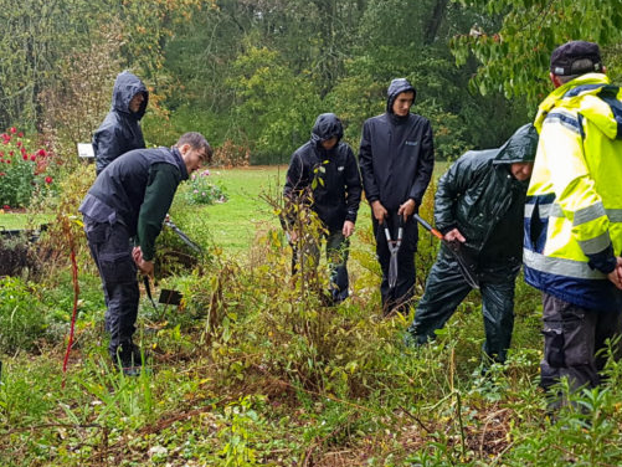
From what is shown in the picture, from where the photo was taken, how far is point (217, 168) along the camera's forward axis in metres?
28.4

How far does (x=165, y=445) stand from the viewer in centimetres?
458

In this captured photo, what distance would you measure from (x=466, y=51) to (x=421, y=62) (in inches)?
892

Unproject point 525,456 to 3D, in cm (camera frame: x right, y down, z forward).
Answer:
(50, 52, 218)

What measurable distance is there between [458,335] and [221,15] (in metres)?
29.0

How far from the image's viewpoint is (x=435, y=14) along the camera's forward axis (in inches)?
1234

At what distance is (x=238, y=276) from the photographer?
569cm

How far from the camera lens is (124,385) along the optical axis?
17.2 feet

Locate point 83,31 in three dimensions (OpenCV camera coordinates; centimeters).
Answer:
(-565, -502, 2263)

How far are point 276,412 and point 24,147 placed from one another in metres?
11.7

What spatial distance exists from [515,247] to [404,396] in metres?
1.31

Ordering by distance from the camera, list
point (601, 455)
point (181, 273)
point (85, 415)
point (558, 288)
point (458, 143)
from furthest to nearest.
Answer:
point (458, 143), point (181, 273), point (85, 415), point (558, 288), point (601, 455)

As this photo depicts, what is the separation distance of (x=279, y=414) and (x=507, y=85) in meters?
3.46

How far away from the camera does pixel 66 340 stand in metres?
6.54

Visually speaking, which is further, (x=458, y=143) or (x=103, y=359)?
(x=458, y=143)

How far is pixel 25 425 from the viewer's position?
15.4ft

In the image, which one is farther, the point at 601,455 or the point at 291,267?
the point at 291,267

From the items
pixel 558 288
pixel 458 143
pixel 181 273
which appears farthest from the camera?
pixel 458 143

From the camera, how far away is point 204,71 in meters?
32.8

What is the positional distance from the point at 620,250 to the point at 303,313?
1.80 m

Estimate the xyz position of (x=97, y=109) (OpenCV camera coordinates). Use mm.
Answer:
(-3473, -2010, 14838)

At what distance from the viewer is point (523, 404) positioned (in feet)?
9.64

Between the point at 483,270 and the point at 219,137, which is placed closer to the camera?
the point at 483,270
